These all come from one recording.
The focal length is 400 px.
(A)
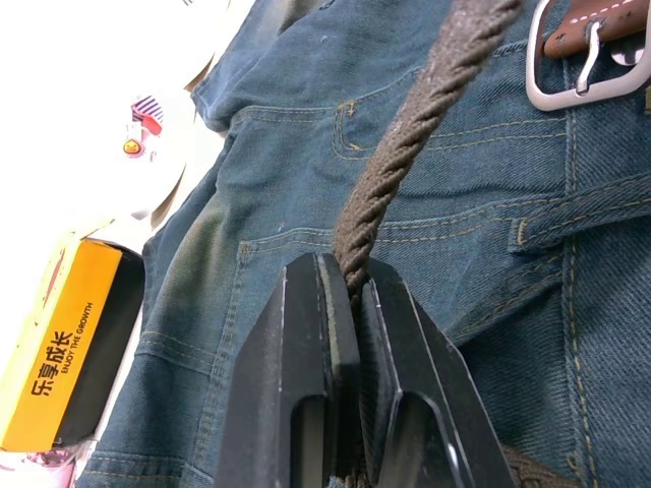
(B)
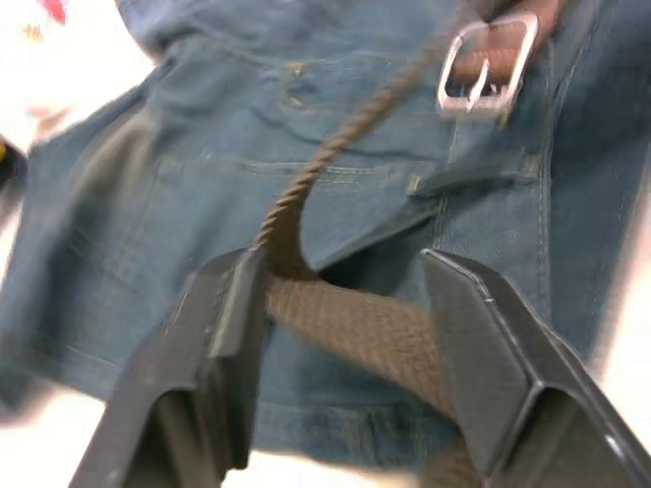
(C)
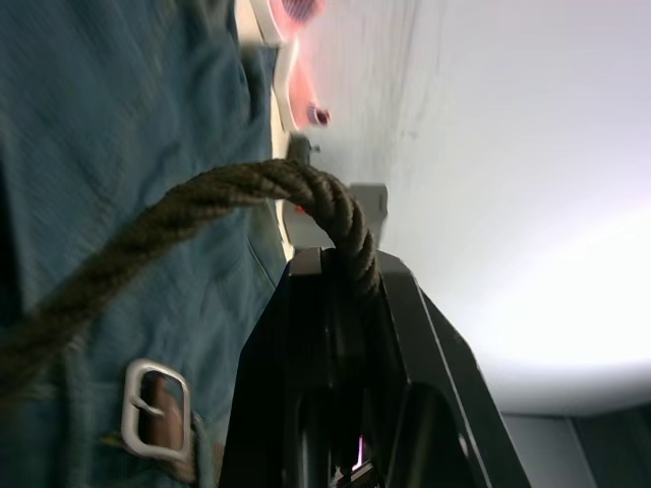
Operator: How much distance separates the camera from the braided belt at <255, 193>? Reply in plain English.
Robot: I'd estimate 6.5 centimeters.
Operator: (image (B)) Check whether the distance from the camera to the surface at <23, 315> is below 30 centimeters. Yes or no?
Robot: yes
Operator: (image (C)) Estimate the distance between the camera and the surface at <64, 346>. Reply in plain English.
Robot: That's 6.4 centimeters.
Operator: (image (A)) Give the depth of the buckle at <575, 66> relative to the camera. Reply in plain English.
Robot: The camera is 12.9 centimeters from the buckle at <575, 66>.
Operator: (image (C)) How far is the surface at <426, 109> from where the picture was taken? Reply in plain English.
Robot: About 68.4 centimeters from the camera.
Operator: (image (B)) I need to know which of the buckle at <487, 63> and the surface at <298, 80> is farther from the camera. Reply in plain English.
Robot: Probably the surface at <298, 80>.
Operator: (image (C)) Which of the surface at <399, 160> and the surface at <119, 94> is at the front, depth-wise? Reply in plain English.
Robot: The surface at <119, 94>, it seems.
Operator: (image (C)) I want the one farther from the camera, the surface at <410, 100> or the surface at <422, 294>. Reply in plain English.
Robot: The surface at <410, 100>.
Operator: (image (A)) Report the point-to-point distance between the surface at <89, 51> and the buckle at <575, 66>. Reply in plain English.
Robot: Close to 55.1 centimeters.
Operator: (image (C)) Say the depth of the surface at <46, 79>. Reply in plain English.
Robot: About 10.7 centimeters from the camera.
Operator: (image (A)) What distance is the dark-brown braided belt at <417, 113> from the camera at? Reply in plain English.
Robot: Somewhere near 7.6 centimeters.
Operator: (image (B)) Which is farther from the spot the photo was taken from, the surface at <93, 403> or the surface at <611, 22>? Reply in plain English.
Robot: My answer is the surface at <93, 403>.
